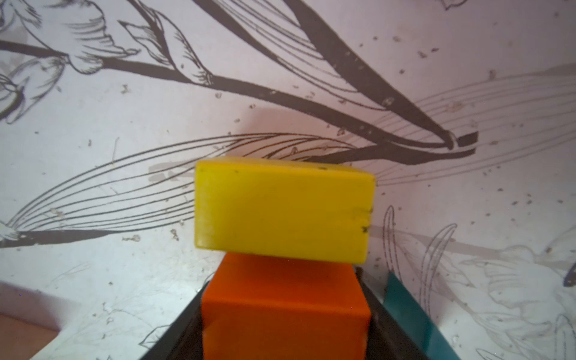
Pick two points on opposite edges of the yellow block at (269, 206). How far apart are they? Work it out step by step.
Physical span ≈ 6.1 cm
Opposite edges: (195, 200), (370, 216)
Span in the image = sqrt((370 - 195)^2 + (216 - 200)^2) = 176 px
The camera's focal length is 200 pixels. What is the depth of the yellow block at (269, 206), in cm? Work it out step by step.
Depth = focal length * physical span / span in the image = 200 * 6.1 / 176 = 6.9 cm
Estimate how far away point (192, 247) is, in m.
0.104
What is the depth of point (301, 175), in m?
0.069
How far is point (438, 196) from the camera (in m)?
0.095
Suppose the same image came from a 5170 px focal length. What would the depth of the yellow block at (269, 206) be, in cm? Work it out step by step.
Depth = focal length * physical span / span in the image = 5170 * 6.1 / 176 = 179.2 cm
